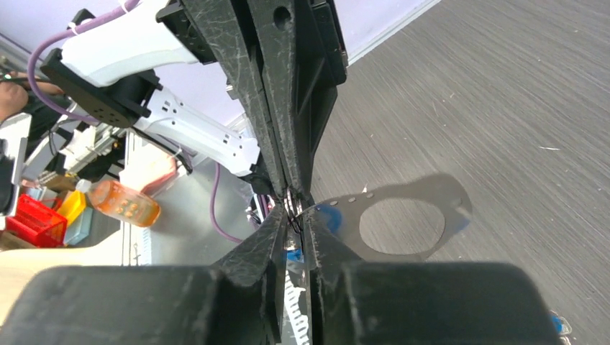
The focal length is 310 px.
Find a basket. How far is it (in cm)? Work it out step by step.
Position in the image: (37, 224)
Opposite edges: (29, 241), (48, 208)
Size in the image = √((48 - 29)² + (241 - 208)²) = 38 px
Physical size ≈ 28.3 cm
Depth = focal length × physical size / size in the image = 310 × 28.3 / 38 = 230.9 cm
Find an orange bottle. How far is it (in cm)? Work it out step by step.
Position in the image: (119, 201)
Opposite edges: (110, 216), (124, 186)
Size in the image = √((124 - 110)² + (216 - 186)²) = 33 px
Physical size ≈ 8.1 cm
Depth = focal length × physical size / size in the image = 310 × 8.1 / 33 = 76.1 cm
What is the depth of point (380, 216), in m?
0.56
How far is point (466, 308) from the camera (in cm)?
3.2
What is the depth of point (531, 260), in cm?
42.2
